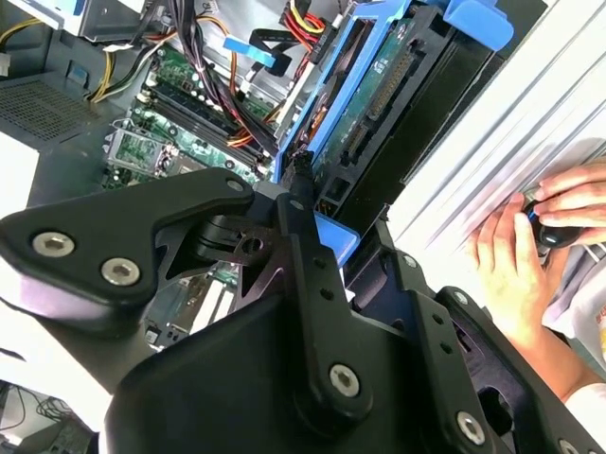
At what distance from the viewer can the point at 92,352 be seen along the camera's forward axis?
0.062 meters

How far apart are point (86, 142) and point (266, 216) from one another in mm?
347

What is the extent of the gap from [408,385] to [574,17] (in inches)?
17.52

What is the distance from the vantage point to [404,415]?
7.1cm

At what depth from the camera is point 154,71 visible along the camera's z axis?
404 mm

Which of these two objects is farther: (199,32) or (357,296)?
(199,32)

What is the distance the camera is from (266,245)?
11.2 cm

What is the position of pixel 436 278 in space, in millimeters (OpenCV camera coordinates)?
(189, 75, 526)

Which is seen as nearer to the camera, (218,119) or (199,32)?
(199,32)

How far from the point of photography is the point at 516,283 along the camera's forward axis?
447mm

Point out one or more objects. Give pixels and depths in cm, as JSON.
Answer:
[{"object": "disk", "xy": [374, 109], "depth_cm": 12.3}]

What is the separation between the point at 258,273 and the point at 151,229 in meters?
0.043

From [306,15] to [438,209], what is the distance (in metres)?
0.301

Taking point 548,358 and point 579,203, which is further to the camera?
point 548,358

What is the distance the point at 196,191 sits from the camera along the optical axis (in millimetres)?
97

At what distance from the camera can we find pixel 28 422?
6.632ft

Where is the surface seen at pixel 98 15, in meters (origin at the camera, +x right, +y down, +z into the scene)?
(-0.146, -0.151, 0.268)

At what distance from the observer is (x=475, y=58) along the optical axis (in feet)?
0.355
